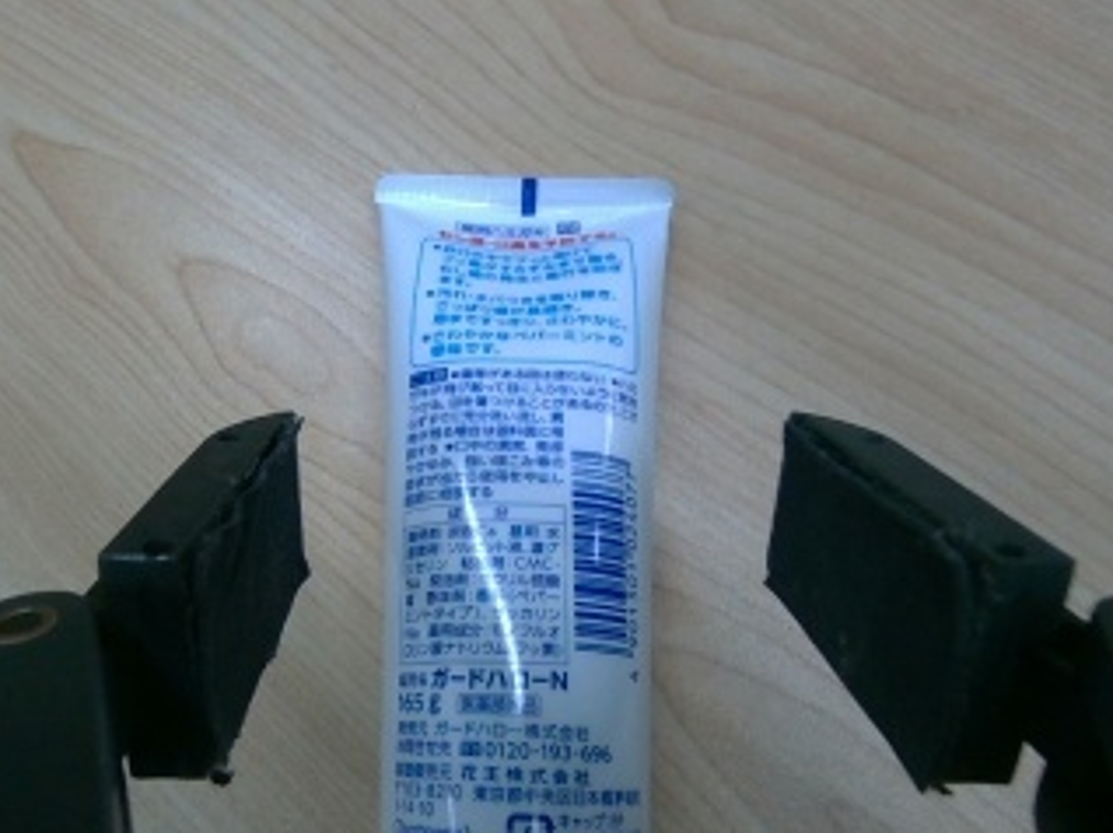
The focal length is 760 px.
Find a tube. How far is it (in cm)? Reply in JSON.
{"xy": [519, 572], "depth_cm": 11.4}
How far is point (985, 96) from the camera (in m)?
0.169
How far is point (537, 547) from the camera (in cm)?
11.6
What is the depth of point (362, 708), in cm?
14.0
